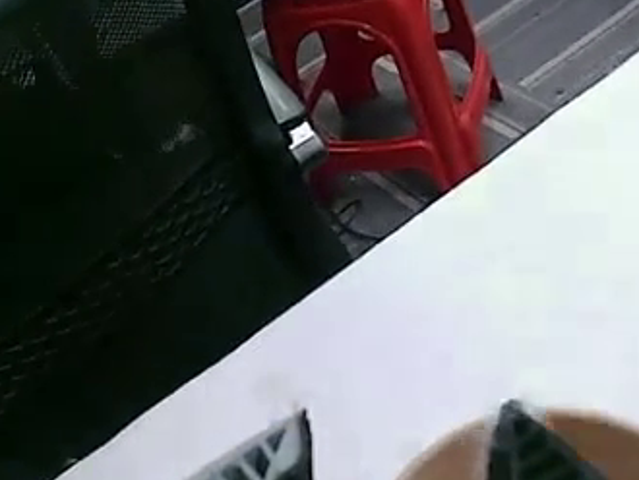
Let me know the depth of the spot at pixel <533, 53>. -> 174.4 cm
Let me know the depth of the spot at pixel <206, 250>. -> 75.6 cm
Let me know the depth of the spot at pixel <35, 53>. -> 51.3 cm
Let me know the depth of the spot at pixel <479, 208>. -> 48.8 cm
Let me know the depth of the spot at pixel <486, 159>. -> 158.2 cm
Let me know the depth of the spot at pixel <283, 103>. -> 78.5 cm
